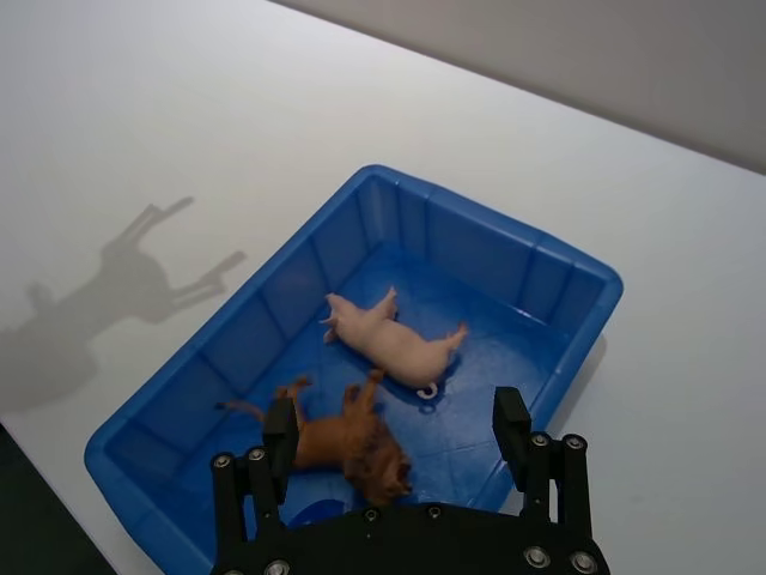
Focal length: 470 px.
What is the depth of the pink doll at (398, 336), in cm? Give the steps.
Actual size ≈ 9.3 cm
Opposite edges: (328, 302), (450, 362)
Size in pixels = √((450 − 328)² + (362 − 302)²) = 136 px
Distance from the camera = focal length × actual size ÷ size in pixels = 470 × 9.3 ÷ 136 = 32.1 cm
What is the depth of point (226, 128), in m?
0.469
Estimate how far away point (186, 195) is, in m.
0.423
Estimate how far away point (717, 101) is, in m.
0.366
